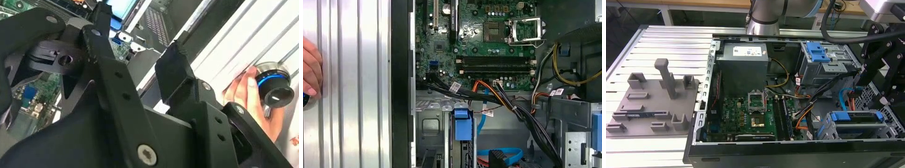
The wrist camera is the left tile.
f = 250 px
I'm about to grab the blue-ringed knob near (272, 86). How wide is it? 5.5 centimetres
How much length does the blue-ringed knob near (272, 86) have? 7.8 centimetres
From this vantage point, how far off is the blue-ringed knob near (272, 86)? 39.7 centimetres
